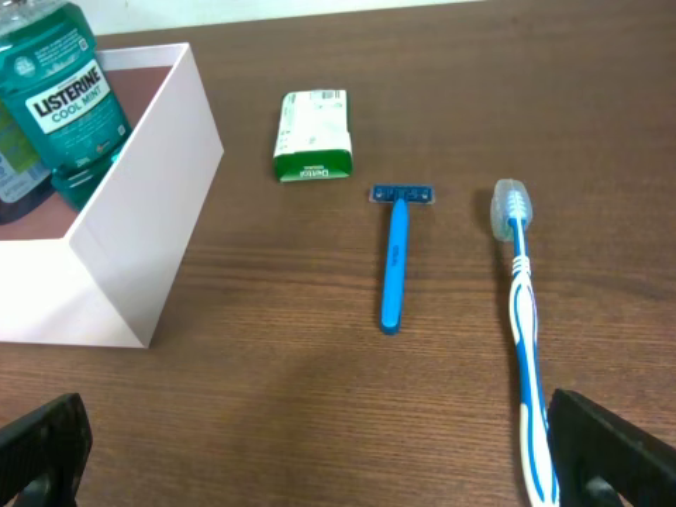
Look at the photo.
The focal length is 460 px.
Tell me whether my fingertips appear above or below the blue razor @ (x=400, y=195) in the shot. The fingertips appear below the blue razor @ (x=400, y=195) in the shot.
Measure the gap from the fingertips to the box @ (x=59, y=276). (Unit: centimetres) Approximately 16.8 centimetres.
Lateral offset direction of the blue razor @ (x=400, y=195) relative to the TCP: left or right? Right.
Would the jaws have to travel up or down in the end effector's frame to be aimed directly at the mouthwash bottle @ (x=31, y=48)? It's up in the gripper's frame.
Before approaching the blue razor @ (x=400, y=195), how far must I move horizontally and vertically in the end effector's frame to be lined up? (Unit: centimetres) You'd move 6.2 centimetres right and 2.3 centimetres down.
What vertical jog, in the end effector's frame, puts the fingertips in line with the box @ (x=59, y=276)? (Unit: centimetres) It's 2.8 centimetres down in the gripper's frame.
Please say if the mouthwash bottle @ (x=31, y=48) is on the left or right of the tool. Left.
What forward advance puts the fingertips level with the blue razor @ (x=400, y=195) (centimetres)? About 22.7 centimetres, forward only.
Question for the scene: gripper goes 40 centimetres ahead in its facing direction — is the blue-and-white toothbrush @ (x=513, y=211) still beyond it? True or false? false
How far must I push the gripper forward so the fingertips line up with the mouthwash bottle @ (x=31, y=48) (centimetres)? Close to 22.1 centimetres.
